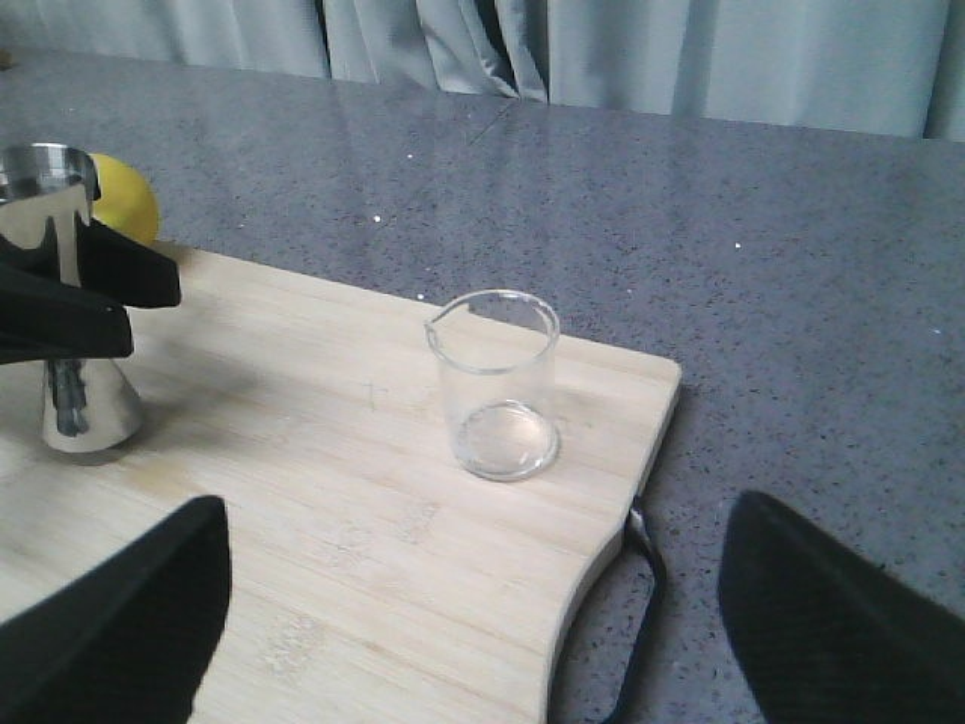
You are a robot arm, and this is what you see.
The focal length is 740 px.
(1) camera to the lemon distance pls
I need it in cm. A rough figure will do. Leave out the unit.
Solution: 40
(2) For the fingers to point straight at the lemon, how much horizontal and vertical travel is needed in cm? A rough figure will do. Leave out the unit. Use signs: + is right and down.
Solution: (-19, 0)
